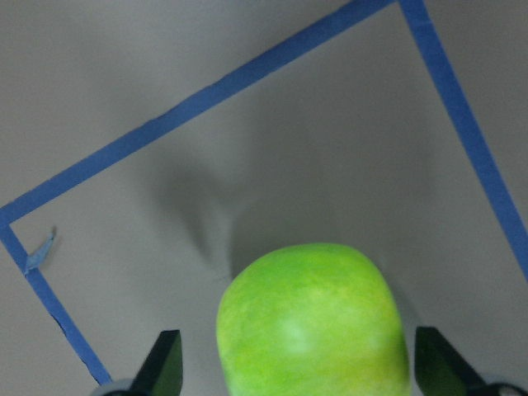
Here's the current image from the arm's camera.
Distance from the claw tips to the green apple is estimated at 1.6 centimetres.
